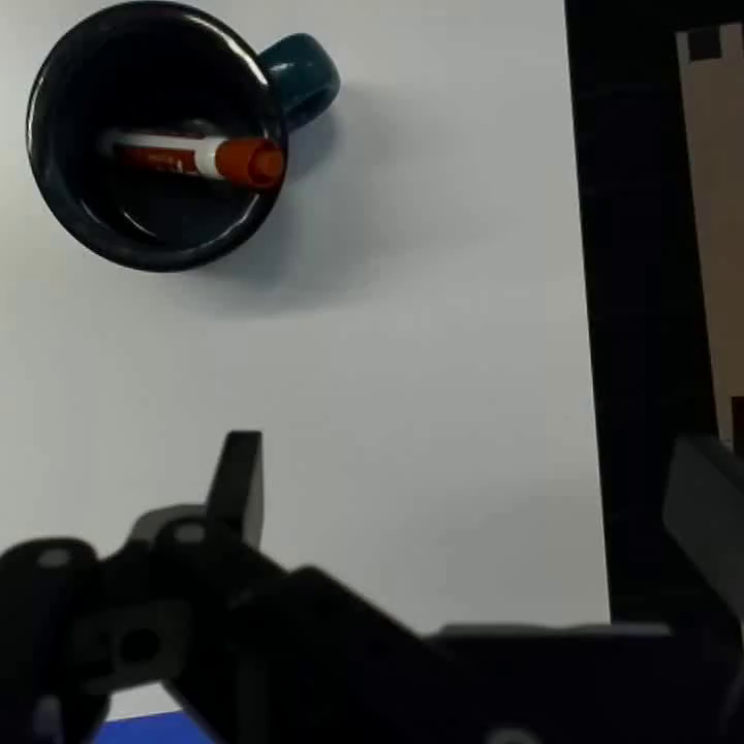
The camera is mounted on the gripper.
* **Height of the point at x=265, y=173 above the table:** 11.2 cm
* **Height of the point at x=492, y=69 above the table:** 0.0 cm
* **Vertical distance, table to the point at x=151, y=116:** 1.9 cm
